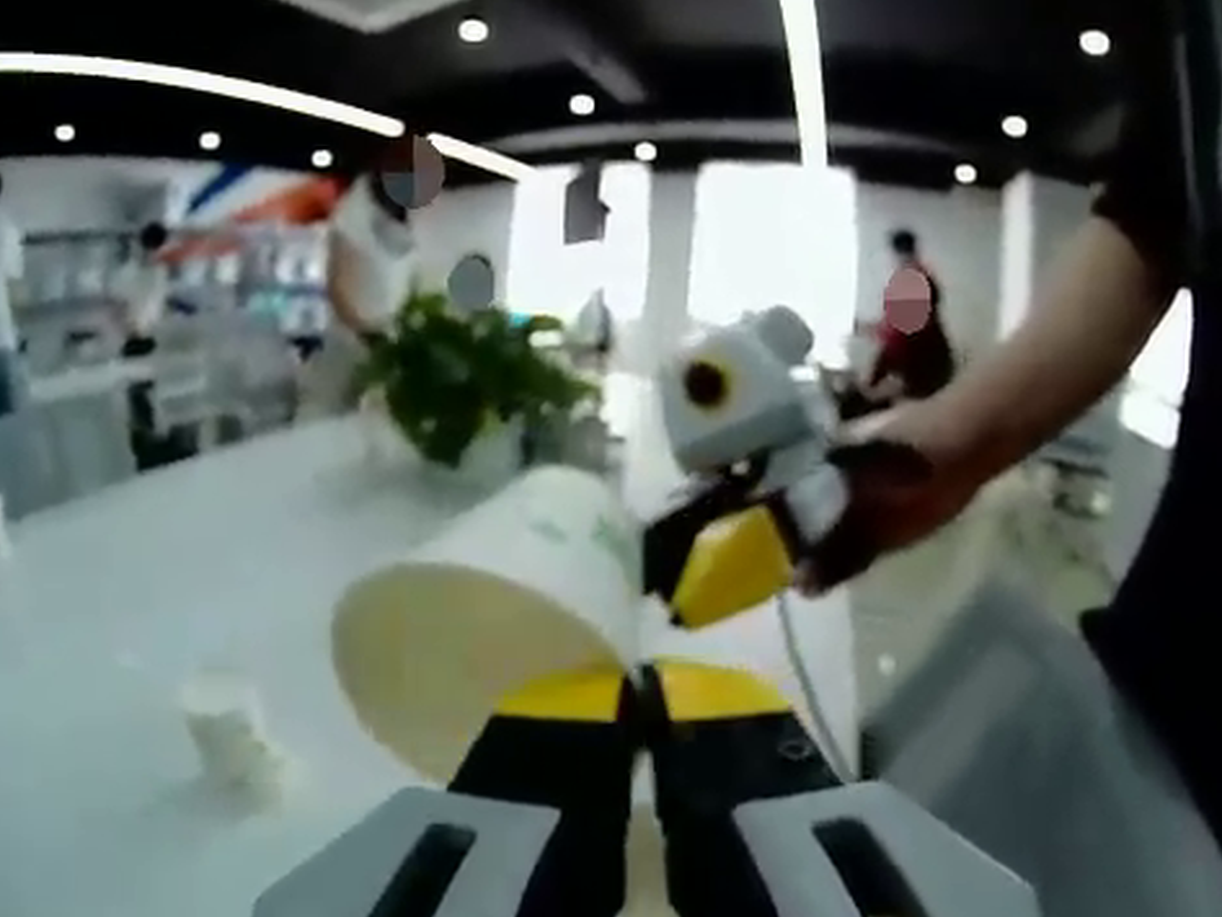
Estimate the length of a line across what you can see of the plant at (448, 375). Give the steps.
True span ~ 29.3 cm
Edges: (388, 408), (554, 318)
Span in pixels = sqrt((554 - 388)**2 + (408 - 318)**2) = 189 px
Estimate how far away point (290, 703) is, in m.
0.341
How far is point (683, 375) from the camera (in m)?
0.264
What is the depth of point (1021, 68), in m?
2.311
